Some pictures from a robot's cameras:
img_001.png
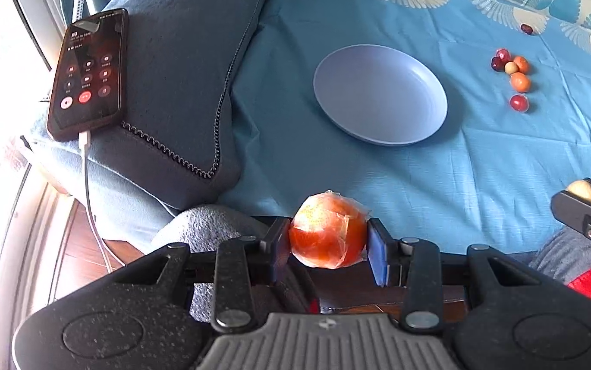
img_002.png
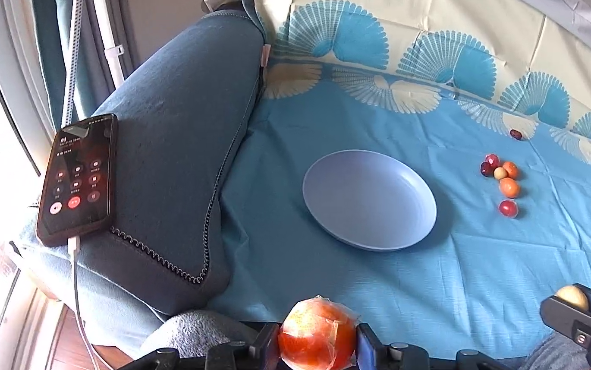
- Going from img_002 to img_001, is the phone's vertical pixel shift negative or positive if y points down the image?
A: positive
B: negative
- B
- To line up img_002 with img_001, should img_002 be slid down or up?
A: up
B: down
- A
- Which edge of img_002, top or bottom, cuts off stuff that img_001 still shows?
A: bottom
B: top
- A
